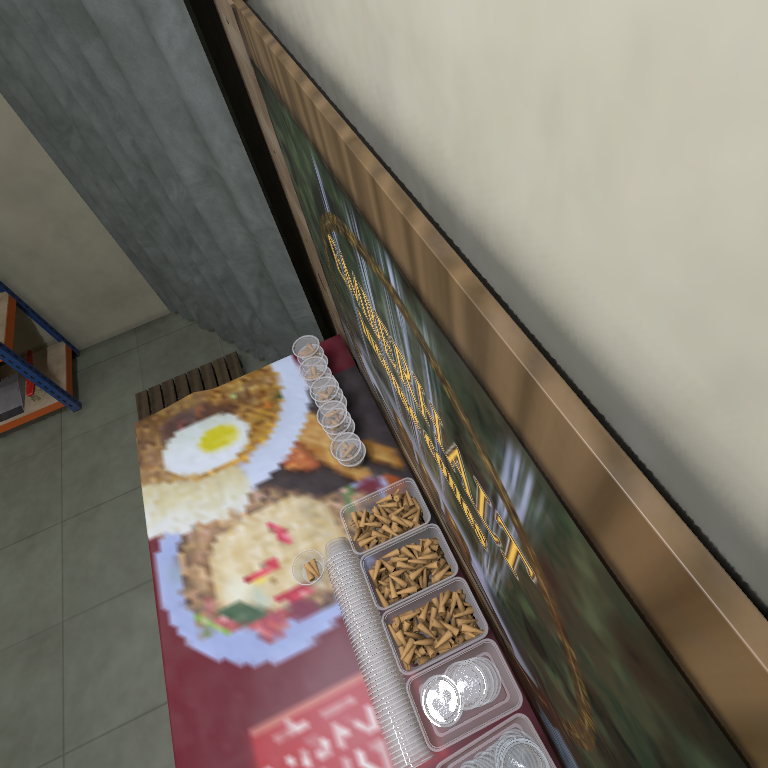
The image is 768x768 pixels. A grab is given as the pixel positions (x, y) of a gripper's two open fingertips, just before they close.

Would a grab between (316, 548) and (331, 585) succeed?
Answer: No

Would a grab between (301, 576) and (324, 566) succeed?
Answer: Yes

